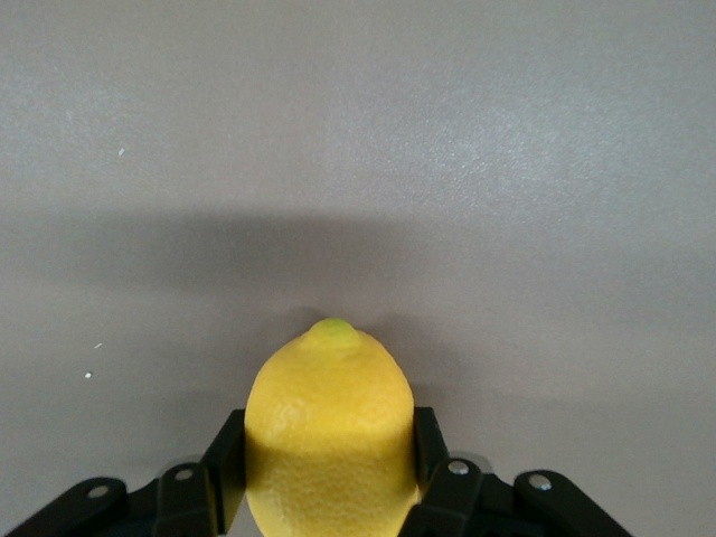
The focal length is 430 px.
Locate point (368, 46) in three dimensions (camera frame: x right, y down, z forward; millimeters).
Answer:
(3, -85, 163)

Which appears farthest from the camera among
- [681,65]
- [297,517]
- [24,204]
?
[24,204]

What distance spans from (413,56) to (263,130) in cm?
6.4

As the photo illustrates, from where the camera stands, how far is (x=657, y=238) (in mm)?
169

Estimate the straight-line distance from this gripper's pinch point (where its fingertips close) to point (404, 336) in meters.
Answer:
0.05

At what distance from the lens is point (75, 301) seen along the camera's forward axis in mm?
186

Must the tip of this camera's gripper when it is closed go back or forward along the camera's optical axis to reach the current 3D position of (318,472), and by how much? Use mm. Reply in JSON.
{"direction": "back", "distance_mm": 34}

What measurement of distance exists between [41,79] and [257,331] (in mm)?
133

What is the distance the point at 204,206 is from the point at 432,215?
0.304ft

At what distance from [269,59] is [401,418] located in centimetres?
14.1

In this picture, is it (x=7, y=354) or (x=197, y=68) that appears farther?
(x=7, y=354)

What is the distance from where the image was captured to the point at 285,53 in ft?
0.54

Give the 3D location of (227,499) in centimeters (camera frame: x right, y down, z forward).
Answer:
(-3.9, 6.6, 12.4)

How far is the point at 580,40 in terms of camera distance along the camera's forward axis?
159 millimetres

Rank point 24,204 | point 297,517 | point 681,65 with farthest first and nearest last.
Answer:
point 24,204 → point 681,65 → point 297,517

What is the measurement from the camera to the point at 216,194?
0.18m

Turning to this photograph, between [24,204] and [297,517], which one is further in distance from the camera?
[24,204]

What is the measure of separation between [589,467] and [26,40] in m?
0.29

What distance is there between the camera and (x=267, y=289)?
0.593ft

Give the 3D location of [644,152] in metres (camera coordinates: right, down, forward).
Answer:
(0.109, -0.045, 0.164)

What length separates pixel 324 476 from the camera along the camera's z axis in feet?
0.42

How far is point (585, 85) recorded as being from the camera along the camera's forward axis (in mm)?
161

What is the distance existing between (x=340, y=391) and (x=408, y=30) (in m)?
0.13

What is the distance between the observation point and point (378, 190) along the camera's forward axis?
0.17m

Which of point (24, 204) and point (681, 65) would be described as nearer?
point (681, 65)

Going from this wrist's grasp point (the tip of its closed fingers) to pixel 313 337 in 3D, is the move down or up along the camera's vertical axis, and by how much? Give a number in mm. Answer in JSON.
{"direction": "up", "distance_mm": 36}

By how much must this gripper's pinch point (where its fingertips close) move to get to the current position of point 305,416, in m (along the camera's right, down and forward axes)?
(-0.006, -0.015, -0.031)
